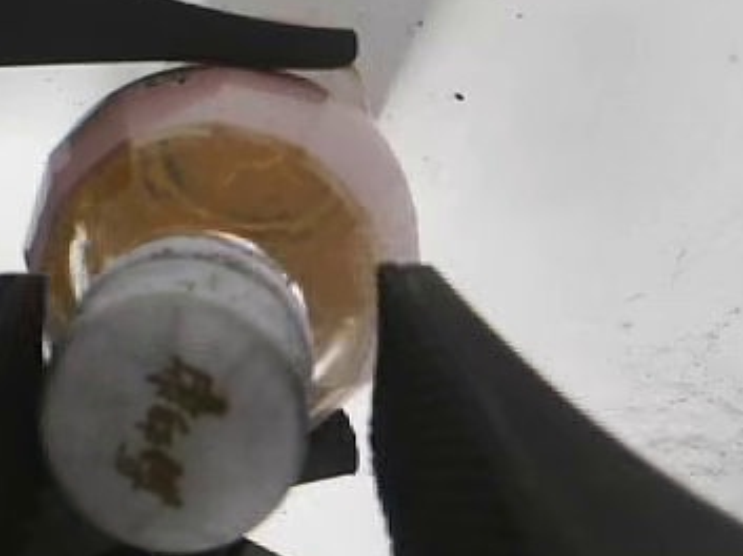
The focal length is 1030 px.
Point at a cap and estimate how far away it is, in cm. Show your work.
Location: (173, 409)
Edge pixels: (176, 236), (176, 552)
Size in the image = 552 - 236 = 316 px
Physical size: about 3.3 cm
Depth = focal length * physical size / size in the image = 1030 * 3.3 / 316 = 10.8 cm
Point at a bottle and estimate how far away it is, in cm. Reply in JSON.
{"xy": [222, 209], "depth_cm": 14.4}
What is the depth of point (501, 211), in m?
0.320
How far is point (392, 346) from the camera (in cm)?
10.4
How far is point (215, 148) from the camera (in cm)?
14.6
